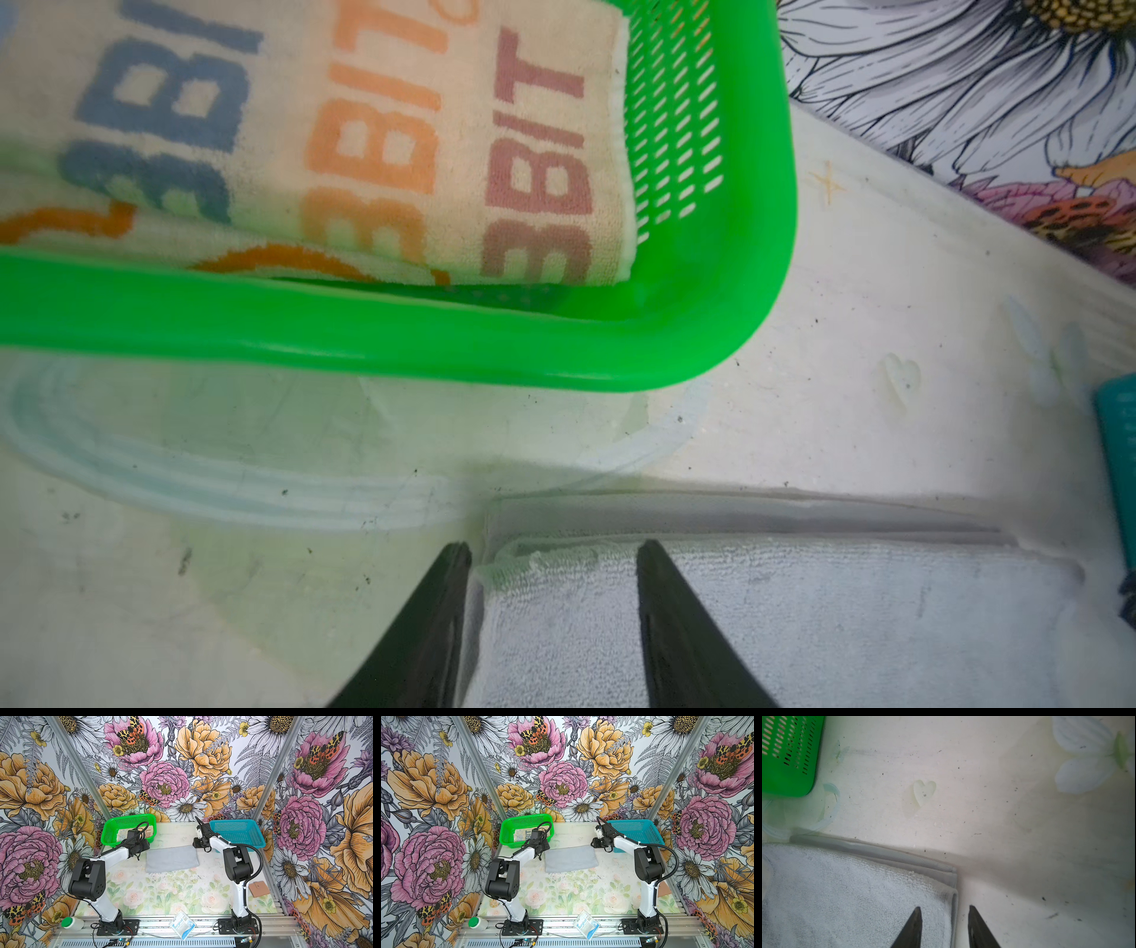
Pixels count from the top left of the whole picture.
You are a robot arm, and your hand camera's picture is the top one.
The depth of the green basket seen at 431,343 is 0.082 metres.
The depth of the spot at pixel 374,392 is 0.166 metres.
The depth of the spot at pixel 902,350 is 0.272 metres.
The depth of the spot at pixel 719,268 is 0.121 metres.
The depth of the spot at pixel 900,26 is 0.268 metres.
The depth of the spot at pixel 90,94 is 0.121 metres.
